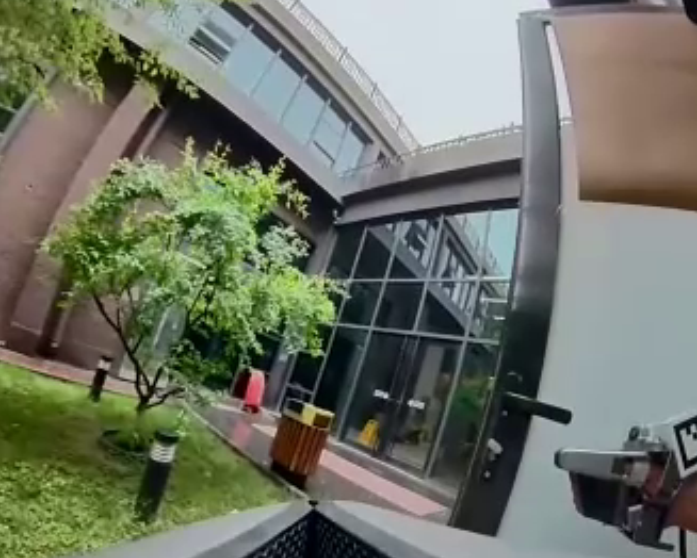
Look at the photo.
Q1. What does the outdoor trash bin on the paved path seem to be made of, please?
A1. Its sides seem to be made of wooden slats.

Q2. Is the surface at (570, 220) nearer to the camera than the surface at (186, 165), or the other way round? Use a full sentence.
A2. Of the surface at (186, 165) and the surface at (570, 220), nearest the camera position is the surface at (570, 220).

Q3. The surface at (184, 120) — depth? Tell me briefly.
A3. The surface at (184, 120) sits 19.3 feet from the camera.

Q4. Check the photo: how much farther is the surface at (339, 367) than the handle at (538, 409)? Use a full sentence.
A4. Behind the handle at (538, 409), at a greater camera distance, sits the surface at (339, 367), by 20.0 feet.

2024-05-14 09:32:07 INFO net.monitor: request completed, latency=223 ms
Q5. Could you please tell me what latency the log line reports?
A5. 223 ms

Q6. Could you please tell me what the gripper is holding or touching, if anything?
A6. The gripper doesn't appear to be holding or touching anything.

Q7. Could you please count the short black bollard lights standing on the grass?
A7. There are two short black bollard lights.

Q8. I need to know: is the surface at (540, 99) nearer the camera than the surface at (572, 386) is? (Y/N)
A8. N

